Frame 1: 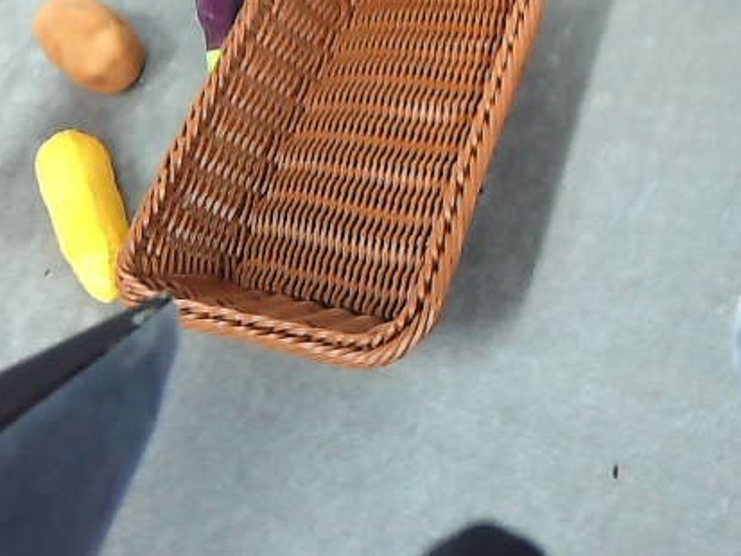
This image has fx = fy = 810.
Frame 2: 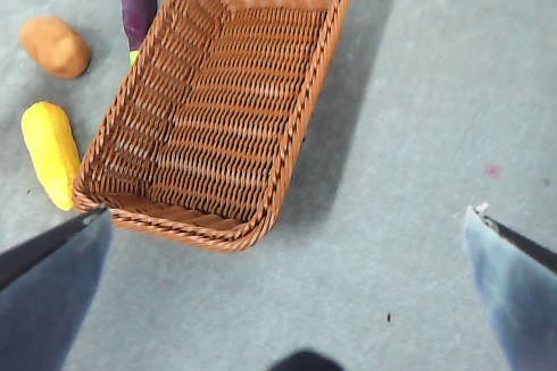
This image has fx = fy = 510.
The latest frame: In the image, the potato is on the left.
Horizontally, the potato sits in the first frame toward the left.
